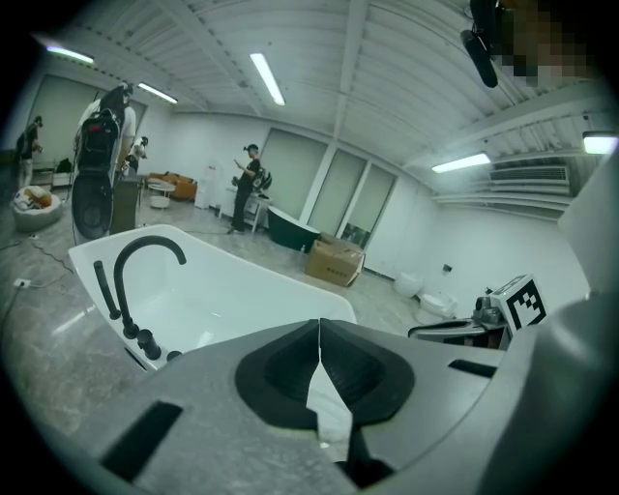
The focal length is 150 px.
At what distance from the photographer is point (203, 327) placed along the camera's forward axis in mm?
722

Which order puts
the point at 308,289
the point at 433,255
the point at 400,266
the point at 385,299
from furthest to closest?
the point at 400,266, the point at 433,255, the point at 385,299, the point at 308,289

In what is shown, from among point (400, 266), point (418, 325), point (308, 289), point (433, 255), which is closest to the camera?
point (308, 289)

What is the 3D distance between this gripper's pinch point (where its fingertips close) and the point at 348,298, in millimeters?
2090

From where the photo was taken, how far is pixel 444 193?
2.706 metres

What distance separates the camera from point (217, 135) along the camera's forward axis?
9.747 feet

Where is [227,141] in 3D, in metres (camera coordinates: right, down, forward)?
(-2.258, -2.801, 3.026)

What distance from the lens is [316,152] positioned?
10.328ft

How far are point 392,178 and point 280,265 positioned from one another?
10.790 ft

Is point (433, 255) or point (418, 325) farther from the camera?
point (433, 255)

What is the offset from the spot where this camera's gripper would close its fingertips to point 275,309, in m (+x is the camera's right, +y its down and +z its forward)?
(-0.249, 0.335, 0.749)

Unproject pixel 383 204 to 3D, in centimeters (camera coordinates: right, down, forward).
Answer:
(172.4, -107.6, 334.8)

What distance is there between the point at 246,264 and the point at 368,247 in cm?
323.0

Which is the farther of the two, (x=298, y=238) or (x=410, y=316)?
(x=298, y=238)

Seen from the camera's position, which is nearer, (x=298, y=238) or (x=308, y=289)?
(x=308, y=289)

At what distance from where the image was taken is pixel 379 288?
2.795 meters

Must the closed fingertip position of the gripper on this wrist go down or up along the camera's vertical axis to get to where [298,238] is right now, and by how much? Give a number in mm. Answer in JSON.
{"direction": "up", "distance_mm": 248}

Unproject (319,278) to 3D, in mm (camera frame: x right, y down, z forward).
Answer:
(92, 483, 2241)

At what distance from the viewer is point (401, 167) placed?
2803mm

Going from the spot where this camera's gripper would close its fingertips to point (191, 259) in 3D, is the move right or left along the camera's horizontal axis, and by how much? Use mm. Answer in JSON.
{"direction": "left", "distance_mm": 806}

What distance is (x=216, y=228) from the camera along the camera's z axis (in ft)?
8.085

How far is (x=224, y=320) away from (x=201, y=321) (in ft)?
0.501

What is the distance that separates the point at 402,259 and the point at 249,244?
3609 millimetres

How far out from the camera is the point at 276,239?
9.790 ft

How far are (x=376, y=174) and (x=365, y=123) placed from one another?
128.3 cm

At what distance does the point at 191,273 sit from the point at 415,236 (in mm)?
4243

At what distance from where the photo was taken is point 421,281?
107.95 inches
